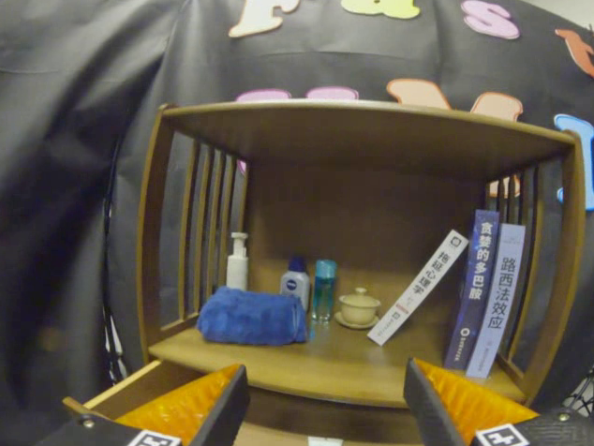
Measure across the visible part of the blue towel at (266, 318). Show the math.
Physical span ≈ 16.3 cm
Edge pixels: (200, 312), (306, 323)
Span in pixels = √((306 - 200)² + (323 - 312)²) = 107 px
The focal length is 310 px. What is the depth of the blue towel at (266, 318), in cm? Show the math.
Distance = focal length × physical span / span in pixels = 310 × 16.3 / 107 = 47.2 cm
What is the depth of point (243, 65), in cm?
69.3
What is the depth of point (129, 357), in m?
0.69
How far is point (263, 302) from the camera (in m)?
0.49
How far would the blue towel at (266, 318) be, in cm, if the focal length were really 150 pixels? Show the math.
Distance = focal length × physical span / span in pixels = 150 × 16.3 / 107 = 22.9 cm
